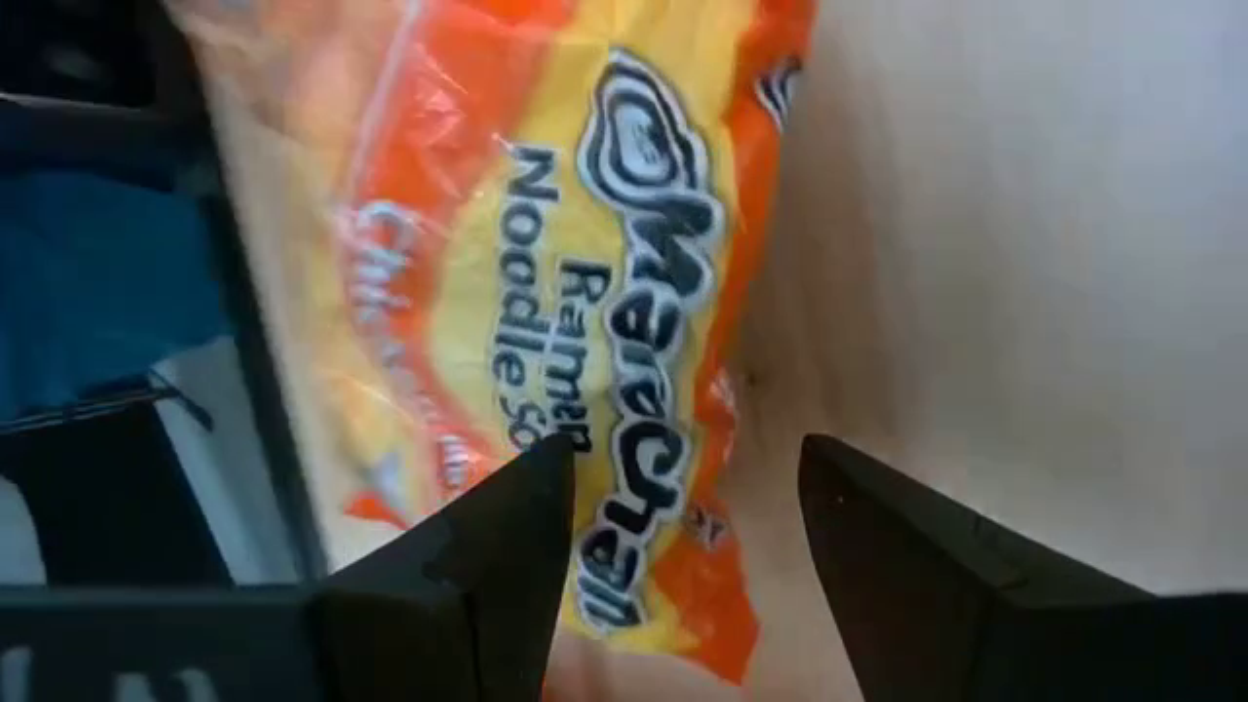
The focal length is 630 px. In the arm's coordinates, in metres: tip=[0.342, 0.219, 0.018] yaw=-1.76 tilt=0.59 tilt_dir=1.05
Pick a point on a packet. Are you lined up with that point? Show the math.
Packet: at (535, 153)
Spot straight below the gripper: (692, 460)
Offset right in the picture ≈ -0.016 m
Offset up in the picture ≈ 0.051 m
Picture right, in the arm's axes = (cos(yaw), sin(yaw)) = (cos(-1.76), sin(-1.76)) = (-0.188, -0.982)
Picture up, in the arm's axes = (-sin(yaw), cos(yaw)) = (0.982, -0.188)
Move = offset right × picture right + offset up × picture up = -0.016 × (-0.188, -0.982) + 0.051 × (0.982, -0.188) = (0.053, 0.006) m
Target = tip + move = (0.342, 0.219) + (0.053, 0.006) = (0.395, 0.225) m
Distance to move = √(0.053² + 0.006²) = 0.053 m
Lined up (within 0.02 m)? 0.053 ≥ 0.02, so no
